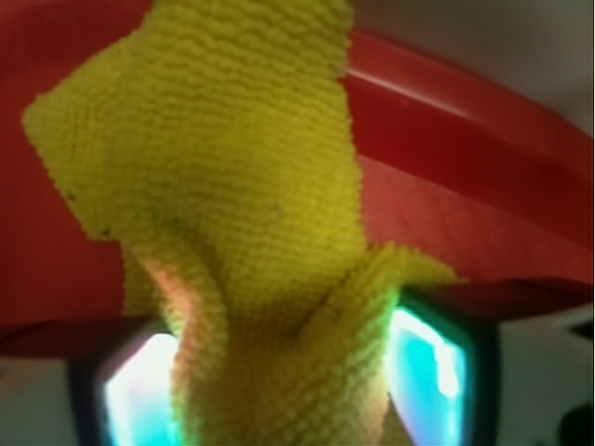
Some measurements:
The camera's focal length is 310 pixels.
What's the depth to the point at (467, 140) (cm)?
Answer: 7 cm
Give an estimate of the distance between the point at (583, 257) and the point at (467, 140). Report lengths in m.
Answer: 0.04 m
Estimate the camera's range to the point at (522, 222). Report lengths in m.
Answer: 0.07 m
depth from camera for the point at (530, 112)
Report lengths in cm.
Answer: 7 cm
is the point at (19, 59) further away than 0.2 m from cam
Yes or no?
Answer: no
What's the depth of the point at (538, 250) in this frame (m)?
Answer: 0.07 m
